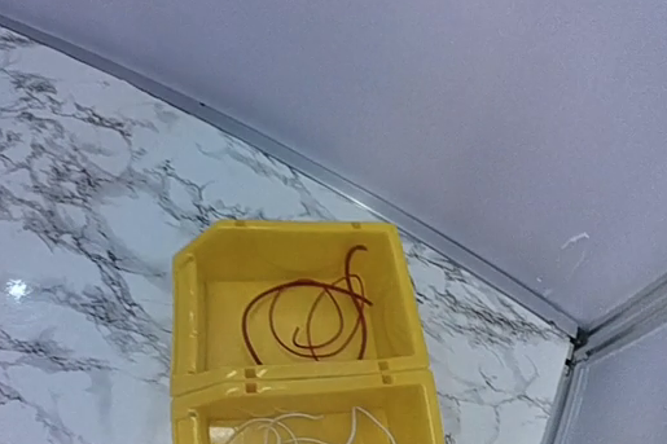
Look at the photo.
Figure out the length of the yellow tray @ (x=240, y=258). Use metres. Return JSON.
Answer:
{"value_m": 0.18}
Estimate the distance from the camera to the yellow tray @ (x=240, y=258). Use metres. Return JSON.
Answer:
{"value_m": 0.36}
